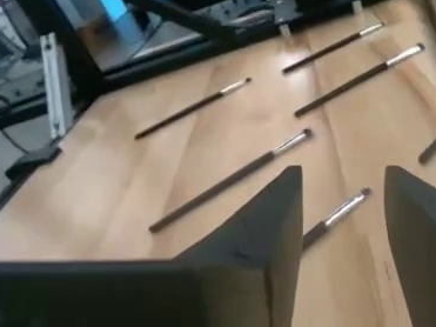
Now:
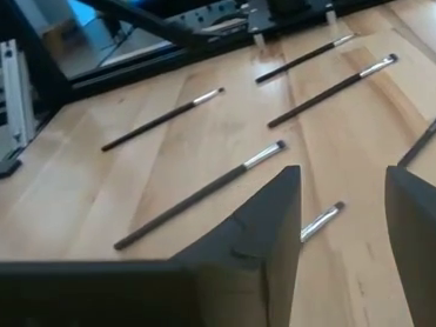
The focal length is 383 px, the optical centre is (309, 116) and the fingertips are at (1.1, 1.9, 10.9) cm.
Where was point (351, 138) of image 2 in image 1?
[378, 126]
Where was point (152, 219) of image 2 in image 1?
[184, 203]
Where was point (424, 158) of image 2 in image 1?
out of view
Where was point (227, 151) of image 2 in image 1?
[255, 139]
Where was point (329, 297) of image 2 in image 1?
[356, 279]
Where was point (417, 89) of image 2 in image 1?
out of view
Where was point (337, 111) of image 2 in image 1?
[364, 100]
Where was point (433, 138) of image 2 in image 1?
out of view
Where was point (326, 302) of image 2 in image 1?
[353, 285]
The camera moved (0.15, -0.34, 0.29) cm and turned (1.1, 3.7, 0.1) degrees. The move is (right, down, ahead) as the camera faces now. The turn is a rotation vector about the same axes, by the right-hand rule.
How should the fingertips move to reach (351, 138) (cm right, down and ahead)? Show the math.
In image 1: (378, 126)
Lens distortion: small
With the camera's turn undone = (378, 126) rotated by (-1.1, -3.7, -0.1) degrees = (353, 133)
Shift in y = 133 - 138 = -5 px, too small to triangulate
Estimated depth: about 29.4 cm
Right of the camera = (x - centre x) * depth / focal length = (351 - 309) * 29.4 / 383 = 3.2 cm
Down from the camera = (y - centre y) * depth / focal length = (138 - 116) * 29.4 / 383 = 1.7 cm
From the fingertips = (right, down, depth) - fingertips = (3.2, 1.7, 29.4) - (1.1, 1.9, 10.9) = (2.1, -0.2, 18.5) cm
Would the fingertips close on that exact spot? no
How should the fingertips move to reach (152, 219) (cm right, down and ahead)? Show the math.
In image 1: (184, 203)
Lens distortion: small
With the camera's turn undone = (184, 203) rotated by (-1.1, -3.7, -0.1) degrees = (156, 213)
Shift in y = 213 - 219 = -6 px, too small to triangulate
Estimated depth: about 27.7 cm
Right of the camera = (x - centre x) * depth / focal length = (152 - 309) * 27.7 / 383 = -11.4 cm
Down from the camera = (y - centre y) * depth / focal length = (219 - 116) * 27.7 / 383 = 7.4 cm
From the fingertips = (right, down, depth) - fingertips = (-11.4, 7.4, 27.7) - (1.1, 1.9, 10.9) = (-12.5, 5.5, 16.8) cm
Would the fingertips close on that exact spot? no
